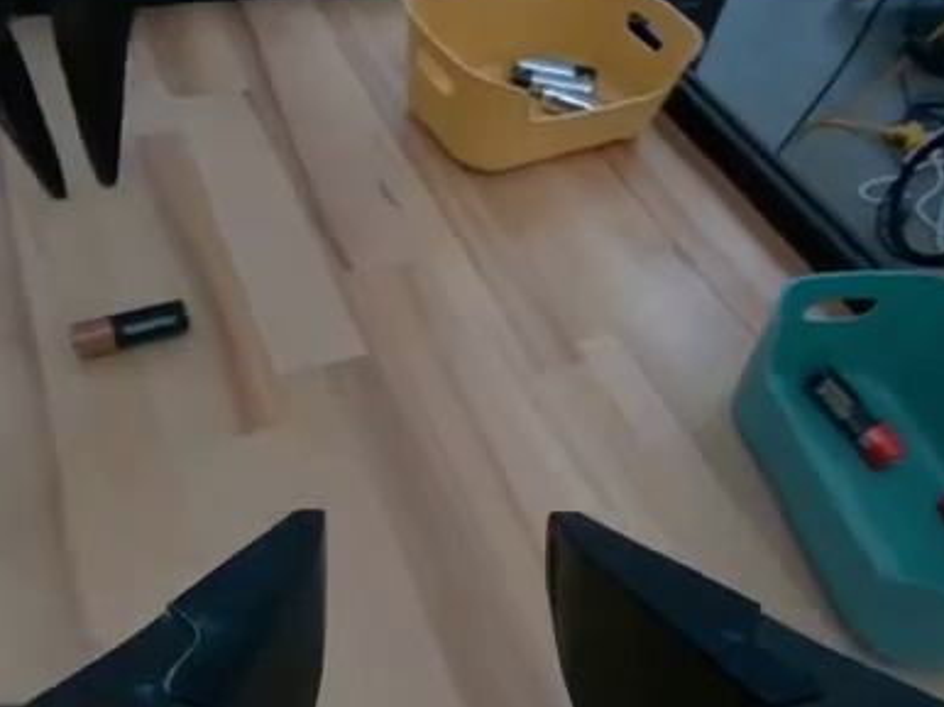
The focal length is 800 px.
The gap between the jaw tips and the teal plastic bin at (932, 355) is about 0.337 m.
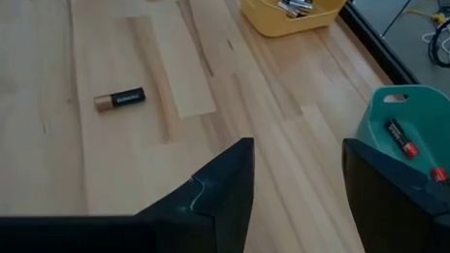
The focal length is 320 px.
The gap between the jaw tips and the yellow plastic bin at (269, 19) is about 0.335 m.
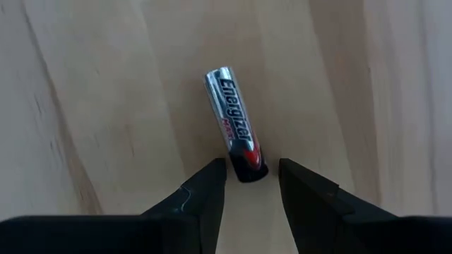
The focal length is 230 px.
The gap between the jaw tips and the battery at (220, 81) is about 0.044 m.
